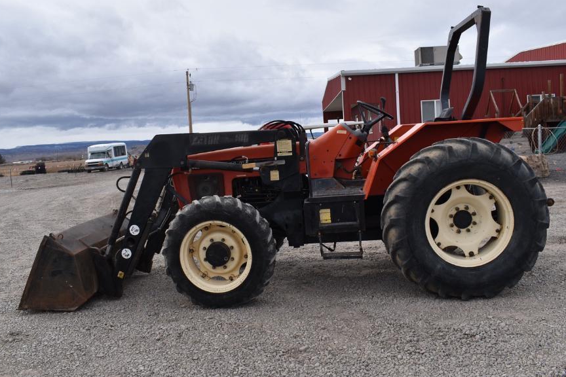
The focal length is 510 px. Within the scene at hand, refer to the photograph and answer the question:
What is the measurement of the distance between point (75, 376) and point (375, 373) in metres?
1.89

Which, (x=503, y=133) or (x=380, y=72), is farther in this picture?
(x=380, y=72)

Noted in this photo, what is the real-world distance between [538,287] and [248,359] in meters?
2.67

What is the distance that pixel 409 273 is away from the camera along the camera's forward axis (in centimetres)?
424

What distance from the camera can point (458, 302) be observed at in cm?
419

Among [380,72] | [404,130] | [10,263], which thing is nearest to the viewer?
[404,130]

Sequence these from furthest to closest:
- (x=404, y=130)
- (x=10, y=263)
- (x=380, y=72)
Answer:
(x=380, y=72) > (x=10, y=263) > (x=404, y=130)

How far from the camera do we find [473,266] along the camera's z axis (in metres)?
4.23

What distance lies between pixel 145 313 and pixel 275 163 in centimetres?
178

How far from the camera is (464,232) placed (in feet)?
14.4

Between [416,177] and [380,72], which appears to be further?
[380,72]

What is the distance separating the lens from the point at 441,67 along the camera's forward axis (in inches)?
770

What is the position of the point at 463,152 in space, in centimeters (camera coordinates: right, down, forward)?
(147, -29, 420)

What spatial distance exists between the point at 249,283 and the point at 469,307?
176 cm

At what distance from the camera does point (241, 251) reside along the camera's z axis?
444cm

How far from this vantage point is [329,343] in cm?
353

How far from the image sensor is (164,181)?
475cm

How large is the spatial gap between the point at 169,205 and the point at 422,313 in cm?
249

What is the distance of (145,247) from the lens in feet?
16.1

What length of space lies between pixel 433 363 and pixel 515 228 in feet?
5.40

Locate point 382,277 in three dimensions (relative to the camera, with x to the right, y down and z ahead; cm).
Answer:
(98, 88, 511)

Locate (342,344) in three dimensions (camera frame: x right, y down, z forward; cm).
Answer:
(40, 106, 351)

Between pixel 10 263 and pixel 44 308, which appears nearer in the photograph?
pixel 44 308
